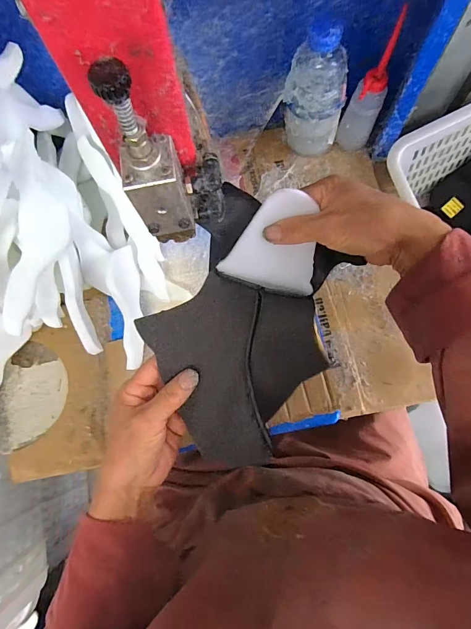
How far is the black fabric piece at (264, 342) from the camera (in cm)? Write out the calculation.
Edge pixels: (339, 252), (205, 460)
Actual size ≈ 23.3 cm
Size in pixels = √((339 − 205)² + (460 − 252)²) = 247 px
Focal length ≈ 350 px
Distance from the camera = focal length × actual size ÷ size in pixels = 350 × 23.3 ÷ 247 = 33.0 cm
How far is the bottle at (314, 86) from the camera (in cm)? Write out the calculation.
Edge pixels: (330, 19), (299, 155)
Actual size ≈ 20.2 cm
Size in pixels = √((330 − 299)² + (155 − 19)²) = 139 px
Distance from the camera = focal length × actual size ÷ size in pixels = 350 × 20.2 ÷ 139 = 50.9 cm
